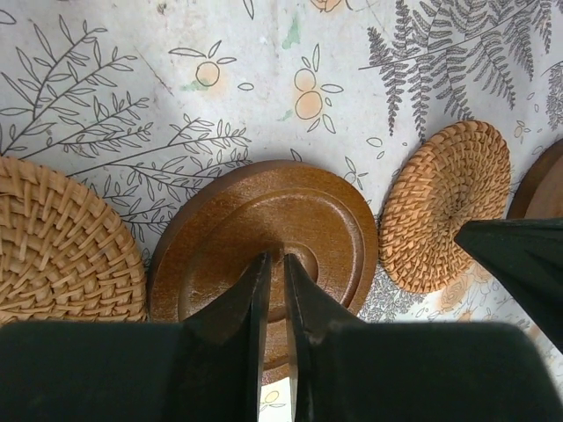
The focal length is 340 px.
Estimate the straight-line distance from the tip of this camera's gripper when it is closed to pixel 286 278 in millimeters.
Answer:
26

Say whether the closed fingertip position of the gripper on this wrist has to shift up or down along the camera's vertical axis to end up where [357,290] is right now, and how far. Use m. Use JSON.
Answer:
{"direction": "down", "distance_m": 0.020}

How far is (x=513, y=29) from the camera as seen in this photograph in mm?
179

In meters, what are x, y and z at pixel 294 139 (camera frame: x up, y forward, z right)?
(0.032, 0.141, 0.004)

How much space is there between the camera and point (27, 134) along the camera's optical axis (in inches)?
3.93

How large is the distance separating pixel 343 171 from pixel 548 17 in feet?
0.50

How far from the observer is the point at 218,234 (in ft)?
0.42

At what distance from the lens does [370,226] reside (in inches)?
6.43

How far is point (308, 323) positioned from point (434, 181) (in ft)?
0.46

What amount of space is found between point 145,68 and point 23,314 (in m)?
0.09

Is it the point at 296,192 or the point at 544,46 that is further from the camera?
the point at 544,46

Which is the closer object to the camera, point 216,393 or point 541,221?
point 216,393

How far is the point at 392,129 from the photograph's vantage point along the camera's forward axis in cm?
16.4

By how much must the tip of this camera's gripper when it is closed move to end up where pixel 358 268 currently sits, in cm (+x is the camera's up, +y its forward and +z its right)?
(-0.8, 2.2, 4.1)

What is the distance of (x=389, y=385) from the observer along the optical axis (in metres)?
0.03

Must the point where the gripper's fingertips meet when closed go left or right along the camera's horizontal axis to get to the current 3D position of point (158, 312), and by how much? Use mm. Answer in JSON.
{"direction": "left", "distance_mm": 43}

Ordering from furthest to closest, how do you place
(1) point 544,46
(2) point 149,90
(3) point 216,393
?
(1) point 544,46 → (2) point 149,90 → (3) point 216,393

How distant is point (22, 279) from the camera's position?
0.349 feet

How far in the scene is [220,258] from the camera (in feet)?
0.44

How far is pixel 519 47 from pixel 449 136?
0.07m

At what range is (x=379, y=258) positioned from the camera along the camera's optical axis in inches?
7.53

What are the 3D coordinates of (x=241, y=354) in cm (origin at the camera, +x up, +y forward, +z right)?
(-2.5, 6.1, -0.8)

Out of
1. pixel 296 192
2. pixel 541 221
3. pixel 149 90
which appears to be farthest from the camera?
pixel 541 221

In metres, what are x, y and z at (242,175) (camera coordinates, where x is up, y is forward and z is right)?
(0.015, 0.127, -0.015)

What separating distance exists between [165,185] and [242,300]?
57mm

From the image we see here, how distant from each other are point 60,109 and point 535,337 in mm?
442

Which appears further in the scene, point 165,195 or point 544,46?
point 544,46
